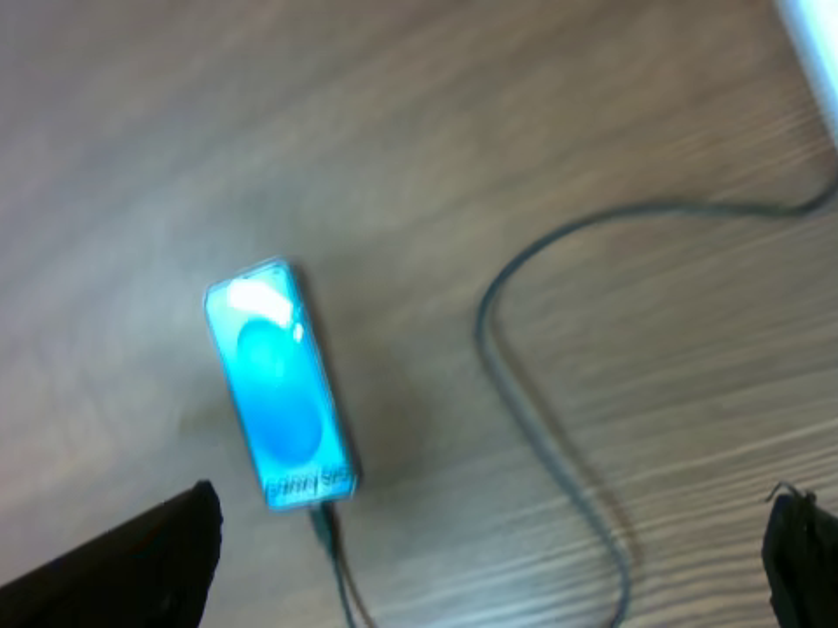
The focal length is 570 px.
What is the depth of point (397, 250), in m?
0.33
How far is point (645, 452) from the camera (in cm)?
29.6
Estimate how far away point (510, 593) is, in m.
0.32
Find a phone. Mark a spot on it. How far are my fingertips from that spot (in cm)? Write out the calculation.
Where the fingertips would meet: pixel (492, 520), depth: about 9.5 cm
Phone: pixel (261, 325), depth: about 34.8 cm
Forward = object depth - fingertip depth = 34.8 - 9.5 = 25.3 cm
Right of the fingertips: about -14.3 cm
Down from the fingertips: about -2.7 cm
Distance = sqrt(forward^2 + right^2 + down^2) = sqrt(25.3^2 + (-14.3)^2 + (-2.7)^2) = 29.2 cm
